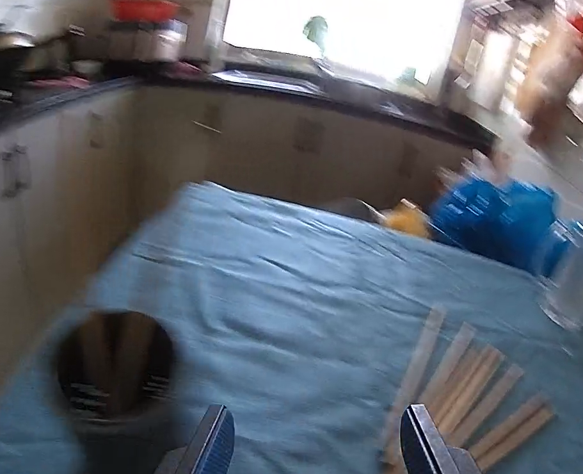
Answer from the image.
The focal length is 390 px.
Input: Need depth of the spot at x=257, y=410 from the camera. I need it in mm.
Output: about 284 mm
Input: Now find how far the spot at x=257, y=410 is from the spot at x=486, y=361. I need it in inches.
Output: about 10.4 in
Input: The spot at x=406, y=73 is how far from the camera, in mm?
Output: about 1870 mm
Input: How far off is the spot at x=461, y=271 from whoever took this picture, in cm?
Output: about 56.3 cm
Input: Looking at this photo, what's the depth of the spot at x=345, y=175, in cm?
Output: about 155.3 cm
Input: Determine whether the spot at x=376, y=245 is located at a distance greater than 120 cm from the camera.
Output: no
